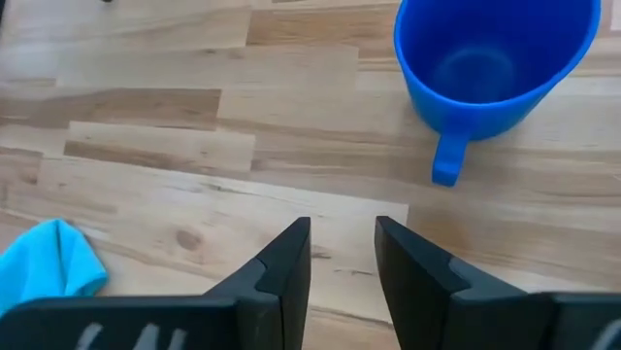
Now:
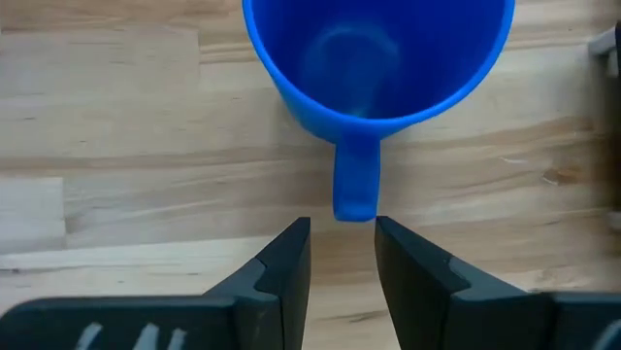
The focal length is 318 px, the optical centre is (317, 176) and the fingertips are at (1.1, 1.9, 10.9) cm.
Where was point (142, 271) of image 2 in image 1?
[290, 207]
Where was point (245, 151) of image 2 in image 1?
[376, 135]
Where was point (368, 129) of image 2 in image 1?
[468, 111]
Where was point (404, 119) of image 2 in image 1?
[503, 102]
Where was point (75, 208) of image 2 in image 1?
[259, 156]
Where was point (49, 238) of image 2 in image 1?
[240, 172]
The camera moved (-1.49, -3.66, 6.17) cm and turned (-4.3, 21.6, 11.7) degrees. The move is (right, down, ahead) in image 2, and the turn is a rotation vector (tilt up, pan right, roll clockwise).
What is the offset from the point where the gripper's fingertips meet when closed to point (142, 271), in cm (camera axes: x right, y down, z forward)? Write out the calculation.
In image 1: (290, 207)
Lens distortion: small
With the camera's turn undone = (290, 207) rotated by (4.3, -21.6, -11.7) degrees = (166, 203)
Shift in y = 203 - 271 = -68 px
Pixels from centre = 203 - 176 = 27 px
Depth = (focal length * move down - pixels from centre * move ahead) / shift = (318 * (-3.66) - 27 * 6.17) / (-68) = (-1163.88 - 166.59) / (-68) = -1330.47 / (-68) = 19.6 cm
Right of the camera = (x - centre x) * depth / focal length = (142 - 317) * 19.6 / 318 = -10.8 cm
Down from the camera = (y - centre y) * depth / focal length = (271 - 176) * 19.6 / 318 = 5.9 cm
Offset = (right, down, depth) - fingertips = (-10.8, 5.9, 19.6) - (1.1, 1.9, 10.9) = (-11.9, 4.0, 8.7) cm
Between the fingers? no
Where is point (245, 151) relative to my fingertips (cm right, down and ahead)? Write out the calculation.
In image 1: (376, 135)
Lens distortion: small
With the camera's turn undone = (376, 135) rotated by (4.3, -21.6, -11.7) degrees = (243, 111)
Shift in y = 111 - 151 = -40 px
Pixels from centre = 111 - 176 = -65 px
Depth = (focal length * move down - pixels from centre * move ahead) / shift = (318 * (-3.66) - (-65) * 6.17) / (-40) = (-1163.88 - (-401.05)) / (-40) = -762.83 / (-40) = 19.1 cm
Right of the camera = (x - centre x) * depth / focal length = (245 - 317) * 19.1 / 318 = -4.3 cm
Down from the camera = (y - centre y) * depth / focal length = (151 - 176) * 19.1 / 318 = -1.5 cm
Offset = (right, down, depth) - fingertips = (-4.3, -1.5, 19.1) - (1.1, 1.9, 10.9) = (-5.4, -3.4, 8.2) cm
Between the fingers? no
